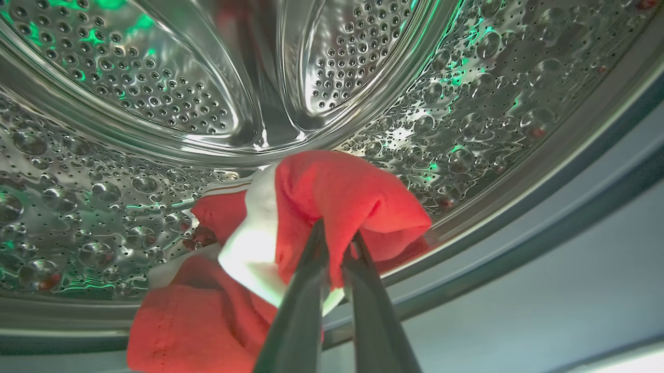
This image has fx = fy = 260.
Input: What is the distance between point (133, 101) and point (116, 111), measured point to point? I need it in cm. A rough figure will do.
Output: 2 cm
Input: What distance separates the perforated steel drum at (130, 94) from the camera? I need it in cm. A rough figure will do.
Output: 25 cm
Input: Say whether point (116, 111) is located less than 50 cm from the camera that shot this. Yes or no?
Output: yes
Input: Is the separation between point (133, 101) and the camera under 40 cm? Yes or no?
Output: yes
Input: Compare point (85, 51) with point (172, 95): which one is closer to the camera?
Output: point (85, 51)
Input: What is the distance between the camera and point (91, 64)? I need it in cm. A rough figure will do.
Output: 22 cm
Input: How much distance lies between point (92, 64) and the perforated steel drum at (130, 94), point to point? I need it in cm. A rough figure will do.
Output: 4 cm
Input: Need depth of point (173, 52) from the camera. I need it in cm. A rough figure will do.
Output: 25 cm
